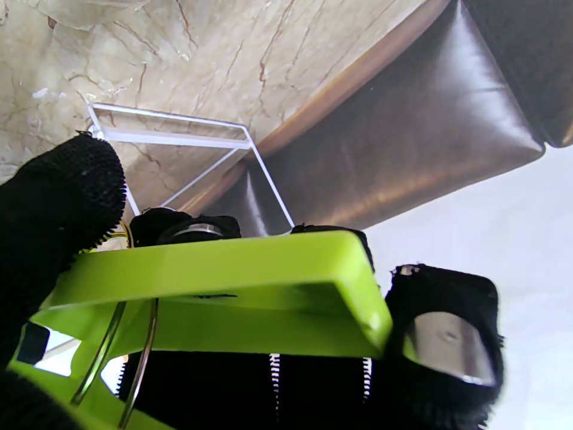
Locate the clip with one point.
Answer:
(210, 292)

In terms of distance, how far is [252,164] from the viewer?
620 millimetres

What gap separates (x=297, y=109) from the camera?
522 mm

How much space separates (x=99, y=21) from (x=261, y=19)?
137mm

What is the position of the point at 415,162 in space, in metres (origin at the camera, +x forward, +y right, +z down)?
(0.434, 0.160, -0.066)

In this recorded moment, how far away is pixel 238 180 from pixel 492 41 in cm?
43.1

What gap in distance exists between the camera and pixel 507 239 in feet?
1.262

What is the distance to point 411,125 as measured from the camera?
433mm

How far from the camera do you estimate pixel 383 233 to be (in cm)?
46.9

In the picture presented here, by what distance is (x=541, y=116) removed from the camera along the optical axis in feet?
1.173

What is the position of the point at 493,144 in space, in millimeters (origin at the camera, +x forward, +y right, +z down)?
(383, 223, -76)

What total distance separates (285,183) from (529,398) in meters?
0.420

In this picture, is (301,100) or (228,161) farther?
(228,161)

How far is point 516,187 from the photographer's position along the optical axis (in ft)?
1.229

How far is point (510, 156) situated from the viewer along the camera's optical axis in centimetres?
37.5

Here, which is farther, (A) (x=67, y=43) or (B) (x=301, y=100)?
(B) (x=301, y=100)

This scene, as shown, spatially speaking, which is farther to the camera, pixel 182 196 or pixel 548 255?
pixel 182 196

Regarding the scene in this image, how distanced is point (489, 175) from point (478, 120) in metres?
0.061
